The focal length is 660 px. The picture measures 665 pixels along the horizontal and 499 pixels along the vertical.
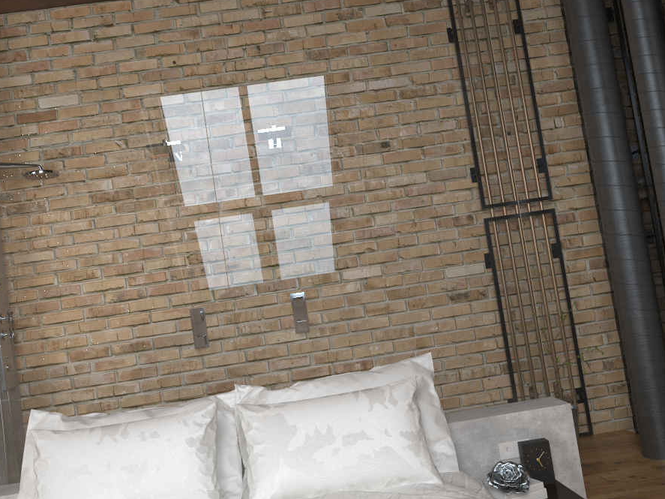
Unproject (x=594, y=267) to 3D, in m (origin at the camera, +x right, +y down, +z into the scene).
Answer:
(1.67, 0.11, 4.27)

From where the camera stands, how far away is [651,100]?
316 cm

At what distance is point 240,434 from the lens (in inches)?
107

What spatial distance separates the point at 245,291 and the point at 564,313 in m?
2.15

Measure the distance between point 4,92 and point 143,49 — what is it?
0.67 metres

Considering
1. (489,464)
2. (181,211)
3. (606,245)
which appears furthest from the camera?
(606,245)

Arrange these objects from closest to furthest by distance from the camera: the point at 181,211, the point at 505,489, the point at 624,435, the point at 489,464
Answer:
the point at 505,489, the point at 489,464, the point at 181,211, the point at 624,435

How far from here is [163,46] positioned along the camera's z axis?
3.11 m

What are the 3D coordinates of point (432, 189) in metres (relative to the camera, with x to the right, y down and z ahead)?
(0.47, -0.28, 3.16)

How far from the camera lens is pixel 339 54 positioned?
3.17 meters

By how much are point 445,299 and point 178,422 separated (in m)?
1.35

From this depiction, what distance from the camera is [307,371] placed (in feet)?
10.0

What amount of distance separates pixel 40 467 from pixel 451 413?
175cm

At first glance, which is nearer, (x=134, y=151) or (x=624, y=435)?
(x=134, y=151)

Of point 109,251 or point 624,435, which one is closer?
point 109,251

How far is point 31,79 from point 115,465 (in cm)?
181

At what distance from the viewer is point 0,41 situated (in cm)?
305

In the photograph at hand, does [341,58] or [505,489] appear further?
[341,58]

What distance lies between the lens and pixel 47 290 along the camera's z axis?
2.99 meters

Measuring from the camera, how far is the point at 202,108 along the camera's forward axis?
3101mm

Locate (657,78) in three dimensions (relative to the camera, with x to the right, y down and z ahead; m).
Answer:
(1.51, -0.80, 3.15)

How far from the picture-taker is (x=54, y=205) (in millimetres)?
3018

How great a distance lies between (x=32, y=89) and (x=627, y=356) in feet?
10.9
